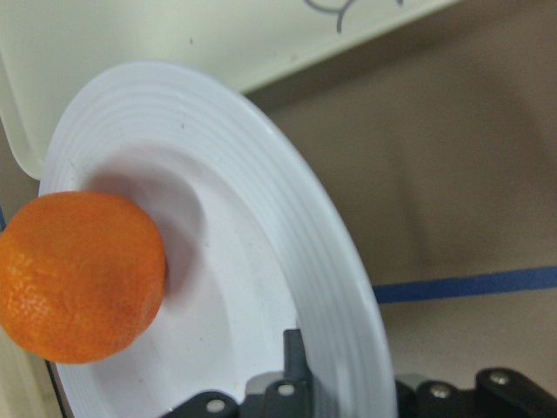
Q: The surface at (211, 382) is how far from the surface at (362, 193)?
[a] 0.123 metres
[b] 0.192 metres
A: [a] 0.123 metres
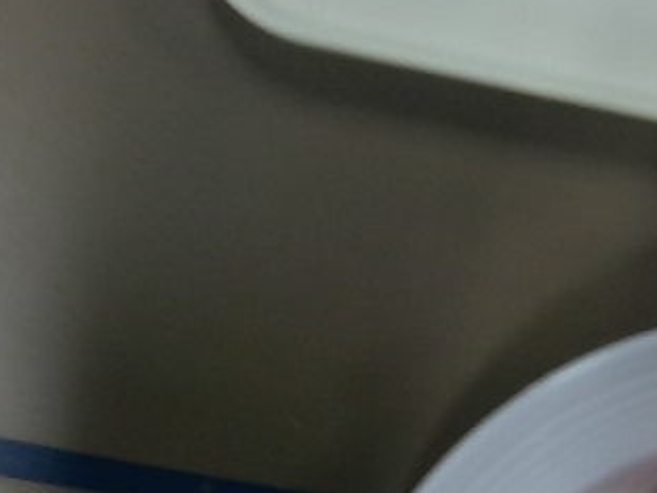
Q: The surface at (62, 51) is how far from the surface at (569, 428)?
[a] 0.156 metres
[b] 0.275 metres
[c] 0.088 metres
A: [a] 0.156 metres
